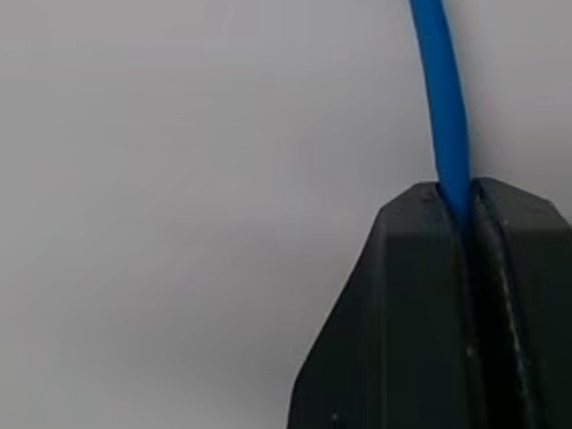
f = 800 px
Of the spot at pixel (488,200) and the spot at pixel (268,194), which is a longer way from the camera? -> That's the spot at pixel (268,194).
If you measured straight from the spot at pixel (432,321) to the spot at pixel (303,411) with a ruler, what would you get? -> Just about 13 mm.
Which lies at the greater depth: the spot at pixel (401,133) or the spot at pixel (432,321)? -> It's the spot at pixel (401,133).
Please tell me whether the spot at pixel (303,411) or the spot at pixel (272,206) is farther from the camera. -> That's the spot at pixel (272,206).
